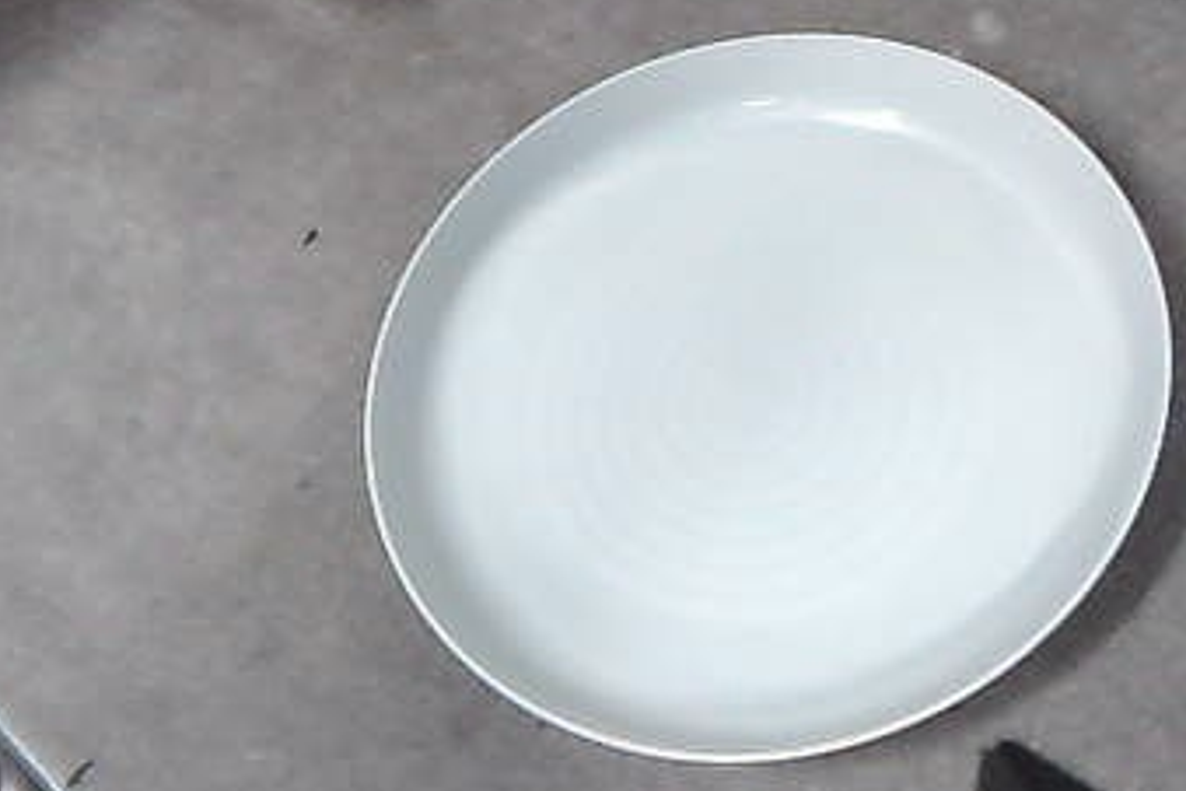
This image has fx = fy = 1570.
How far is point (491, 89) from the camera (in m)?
0.447
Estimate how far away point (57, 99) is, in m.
0.506
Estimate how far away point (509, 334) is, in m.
0.406
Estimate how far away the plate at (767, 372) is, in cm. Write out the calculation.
Physical size ≈ 18.5 cm
Edge pixels: (364, 434), (1169, 361)
Apparent size = √((1169 − 364)² + (434 − 361)²) = 808 px
Distance = focal length × physical size / apparent size = 1570 × 18.5 / 808 = 35.9 cm
